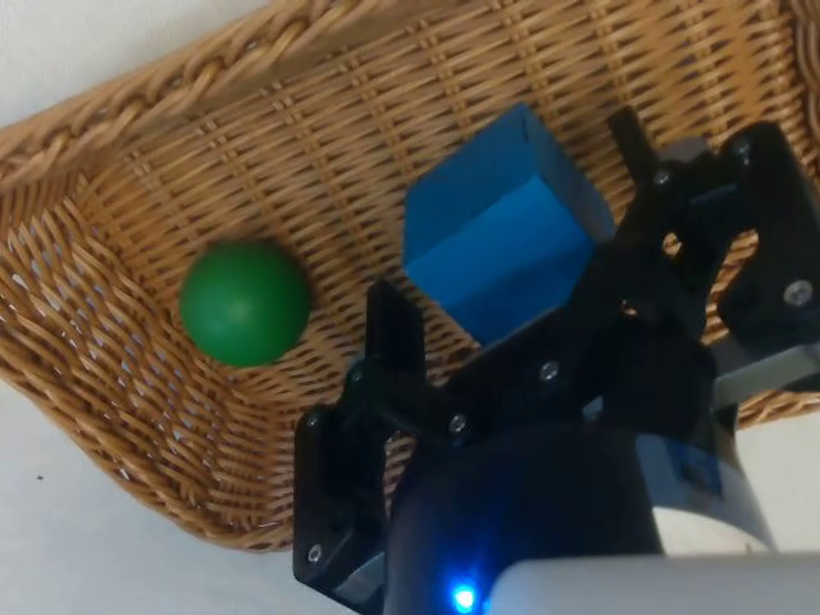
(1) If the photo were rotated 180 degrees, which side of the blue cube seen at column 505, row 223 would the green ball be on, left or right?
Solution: right
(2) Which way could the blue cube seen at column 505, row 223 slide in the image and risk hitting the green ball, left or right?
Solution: left
